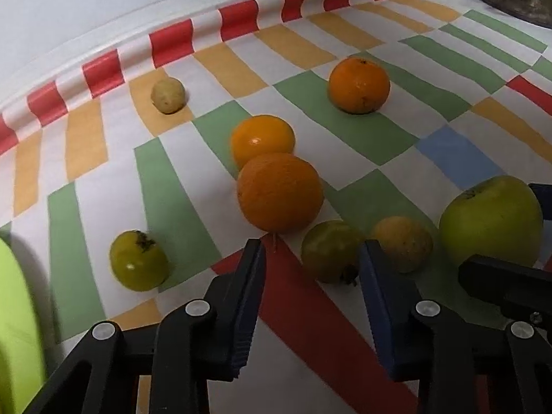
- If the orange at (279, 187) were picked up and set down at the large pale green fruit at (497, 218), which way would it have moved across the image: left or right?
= right
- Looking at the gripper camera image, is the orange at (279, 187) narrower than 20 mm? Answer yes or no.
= No
